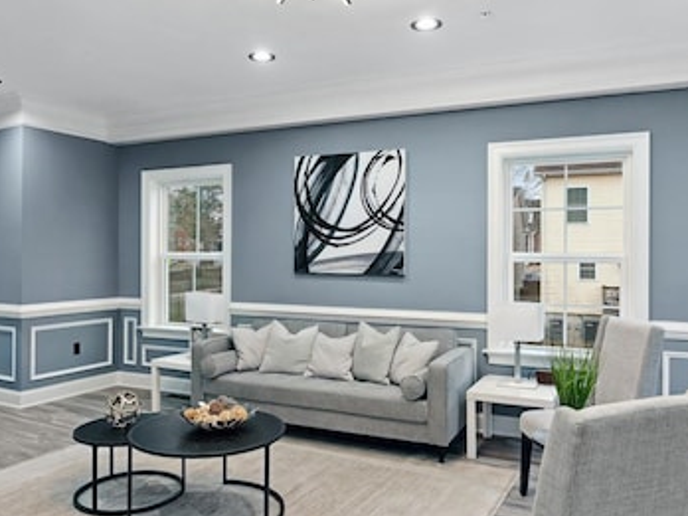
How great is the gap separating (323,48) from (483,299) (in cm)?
211

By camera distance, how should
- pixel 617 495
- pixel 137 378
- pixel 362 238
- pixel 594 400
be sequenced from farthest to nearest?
pixel 137 378
pixel 362 238
pixel 594 400
pixel 617 495

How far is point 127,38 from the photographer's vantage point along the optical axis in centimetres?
372

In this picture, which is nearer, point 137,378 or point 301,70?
point 301,70

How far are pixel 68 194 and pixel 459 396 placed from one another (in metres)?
4.01

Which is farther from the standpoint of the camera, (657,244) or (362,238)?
(362,238)

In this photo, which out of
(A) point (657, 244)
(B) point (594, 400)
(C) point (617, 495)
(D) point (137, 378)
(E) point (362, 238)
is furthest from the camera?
(D) point (137, 378)

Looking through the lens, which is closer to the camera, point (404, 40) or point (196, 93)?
point (404, 40)

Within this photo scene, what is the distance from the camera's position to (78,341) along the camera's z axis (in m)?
5.74

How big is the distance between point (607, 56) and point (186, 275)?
4097 mm

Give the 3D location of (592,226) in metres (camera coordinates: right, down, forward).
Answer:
(1.76, -0.23, 4.33)

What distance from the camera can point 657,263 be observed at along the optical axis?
405 centimetres

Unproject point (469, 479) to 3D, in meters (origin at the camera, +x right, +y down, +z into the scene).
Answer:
(0.74, 1.32, 3.65)

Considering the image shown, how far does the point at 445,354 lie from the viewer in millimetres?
4179

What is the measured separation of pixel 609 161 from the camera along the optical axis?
424cm

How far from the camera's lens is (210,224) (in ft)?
19.0

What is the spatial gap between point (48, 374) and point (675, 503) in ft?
17.3

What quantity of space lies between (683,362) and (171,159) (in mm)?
4567

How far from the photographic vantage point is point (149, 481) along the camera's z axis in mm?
3547

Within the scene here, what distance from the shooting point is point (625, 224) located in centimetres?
420

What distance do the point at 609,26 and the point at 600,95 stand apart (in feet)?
2.33

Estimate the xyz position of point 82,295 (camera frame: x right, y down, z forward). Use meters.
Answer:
(-2.52, 0.36, 5.80)

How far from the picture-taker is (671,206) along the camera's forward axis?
4.01 m
